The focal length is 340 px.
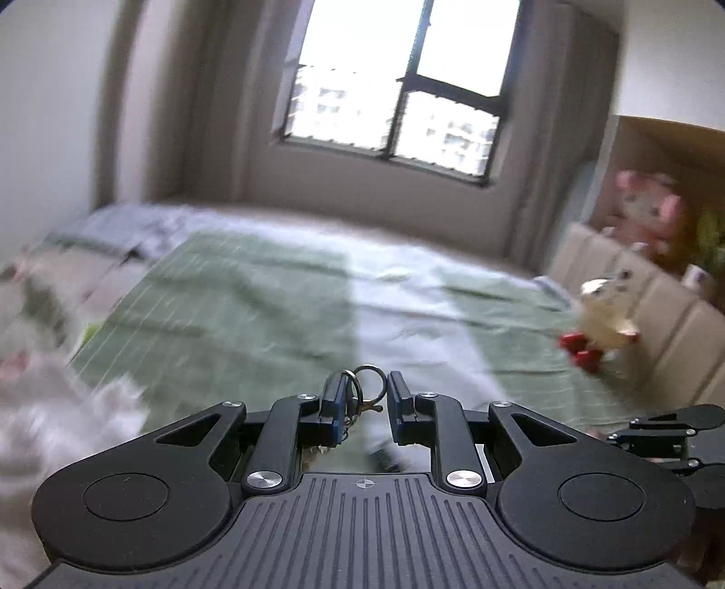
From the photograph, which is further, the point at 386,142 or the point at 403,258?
the point at 386,142

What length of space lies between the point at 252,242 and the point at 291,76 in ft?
4.380

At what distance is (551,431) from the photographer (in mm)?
75

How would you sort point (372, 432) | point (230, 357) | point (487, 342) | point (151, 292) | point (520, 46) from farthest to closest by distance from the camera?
point (520, 46) > point (487, 342) > point (151, 292) > point (230, 357) > point (372, 432)

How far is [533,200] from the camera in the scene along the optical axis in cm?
187.7

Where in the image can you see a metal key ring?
(363, 385)

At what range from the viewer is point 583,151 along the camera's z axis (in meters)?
1.636

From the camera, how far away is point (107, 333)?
520 millimetres

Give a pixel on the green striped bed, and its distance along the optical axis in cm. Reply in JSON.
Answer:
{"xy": [254, 299], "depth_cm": 75.0}

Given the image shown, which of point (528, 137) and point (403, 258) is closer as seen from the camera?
point (403, 258)

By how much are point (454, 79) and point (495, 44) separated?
1.379 feet

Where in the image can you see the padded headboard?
(657, 308)

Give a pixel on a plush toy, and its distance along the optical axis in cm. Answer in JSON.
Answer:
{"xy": [603, 317], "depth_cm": 73.6}

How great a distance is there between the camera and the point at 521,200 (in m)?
1.971

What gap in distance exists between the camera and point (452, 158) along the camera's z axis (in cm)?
196.4

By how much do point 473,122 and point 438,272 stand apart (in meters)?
1.334

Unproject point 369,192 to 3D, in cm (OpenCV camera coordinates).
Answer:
(3.3, -66.5, 200.2)

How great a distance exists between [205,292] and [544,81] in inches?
87.97

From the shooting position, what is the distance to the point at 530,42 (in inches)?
58.57

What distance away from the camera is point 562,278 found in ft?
4.058

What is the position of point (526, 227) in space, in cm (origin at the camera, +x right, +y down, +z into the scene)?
(103.9, -47.3, 195.7)
